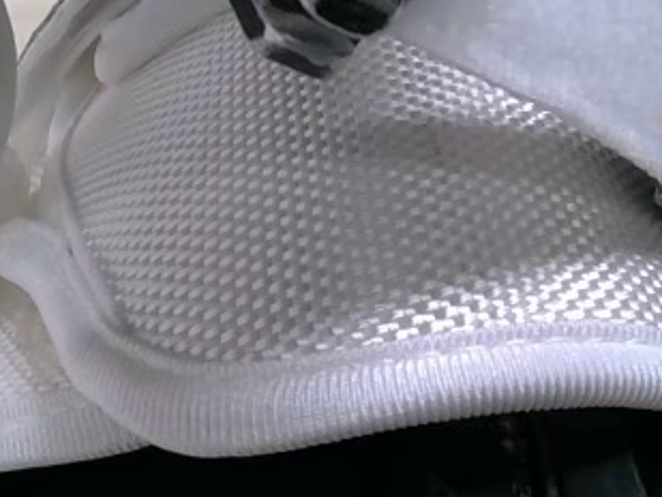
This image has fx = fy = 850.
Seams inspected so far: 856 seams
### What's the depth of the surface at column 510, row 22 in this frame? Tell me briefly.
Close to 6.3 centimetres.

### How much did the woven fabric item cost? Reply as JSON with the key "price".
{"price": "can't tell from the photo"}

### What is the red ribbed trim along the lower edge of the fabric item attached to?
The ribbed trim is white, not red, and it borders a woven panel.

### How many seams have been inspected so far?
856 seams

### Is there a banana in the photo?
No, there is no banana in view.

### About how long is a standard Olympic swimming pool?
50 metres

